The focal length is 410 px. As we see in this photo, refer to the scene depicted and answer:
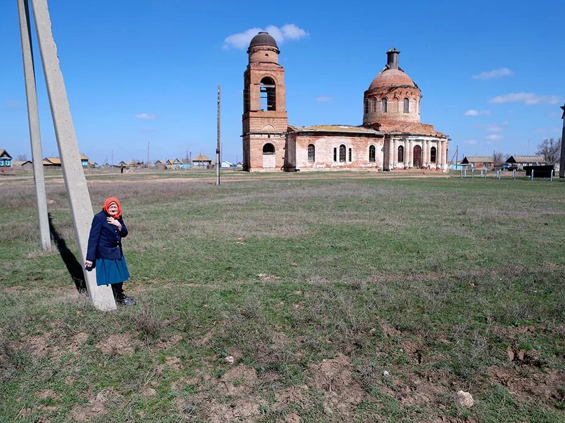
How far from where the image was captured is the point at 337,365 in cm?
373

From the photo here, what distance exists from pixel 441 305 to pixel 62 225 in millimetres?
9879

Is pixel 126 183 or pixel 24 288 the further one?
pixel 126 183

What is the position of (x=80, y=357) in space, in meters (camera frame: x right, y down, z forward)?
(-1.87, 1.34, 3.75)

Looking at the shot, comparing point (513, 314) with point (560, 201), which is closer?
point (513, 314)

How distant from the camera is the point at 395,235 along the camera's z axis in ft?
30.4

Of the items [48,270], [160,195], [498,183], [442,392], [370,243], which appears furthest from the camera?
[498,183]

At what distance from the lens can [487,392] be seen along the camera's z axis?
11.0 ft

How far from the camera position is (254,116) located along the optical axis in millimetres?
48076

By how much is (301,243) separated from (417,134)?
48261mm

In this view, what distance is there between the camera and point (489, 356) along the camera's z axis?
12.5 ft

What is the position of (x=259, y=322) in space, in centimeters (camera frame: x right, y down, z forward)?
(-25, 120, 440)

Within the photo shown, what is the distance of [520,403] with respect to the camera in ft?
10.6

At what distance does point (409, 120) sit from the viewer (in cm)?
5371

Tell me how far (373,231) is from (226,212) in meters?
5.46

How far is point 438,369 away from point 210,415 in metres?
2.03

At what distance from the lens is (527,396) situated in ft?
10.9

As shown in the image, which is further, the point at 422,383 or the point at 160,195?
the point at 160,195

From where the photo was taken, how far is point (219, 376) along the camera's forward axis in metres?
3.53

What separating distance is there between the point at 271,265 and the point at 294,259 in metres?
0.58

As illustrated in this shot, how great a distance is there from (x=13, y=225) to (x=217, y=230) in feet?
18.6

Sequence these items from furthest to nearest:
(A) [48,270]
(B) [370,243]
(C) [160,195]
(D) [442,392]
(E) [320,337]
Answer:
(C) [160,195] > (B) [370,243] > (A) [48,270] > (E) [320,337] > (D) [442,392]

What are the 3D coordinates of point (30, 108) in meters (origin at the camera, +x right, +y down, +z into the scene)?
(-4.58, -1.87, 7.39)
